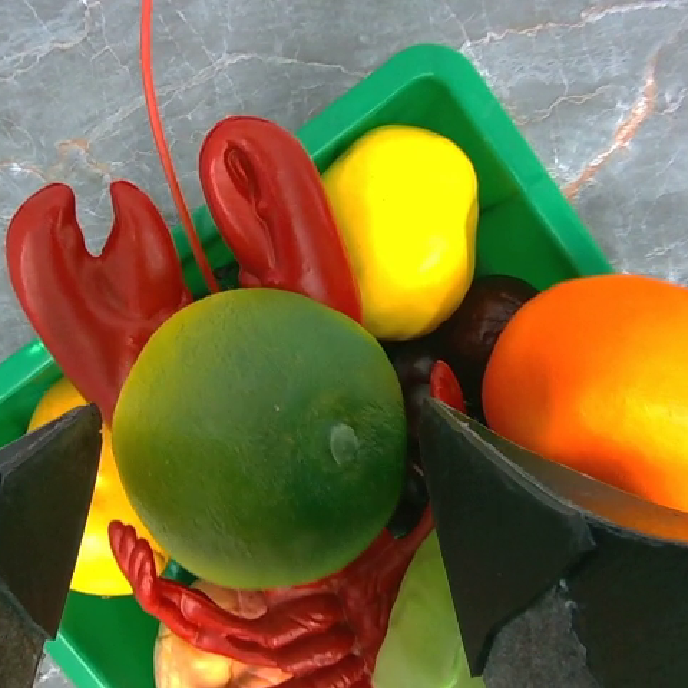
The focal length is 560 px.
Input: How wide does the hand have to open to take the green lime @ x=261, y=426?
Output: 6.8 cm
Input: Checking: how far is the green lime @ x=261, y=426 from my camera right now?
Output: 11.7 cm
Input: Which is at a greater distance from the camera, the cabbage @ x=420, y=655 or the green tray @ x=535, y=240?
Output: The green tray
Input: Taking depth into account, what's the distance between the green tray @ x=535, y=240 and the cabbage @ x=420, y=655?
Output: 14.6 cm
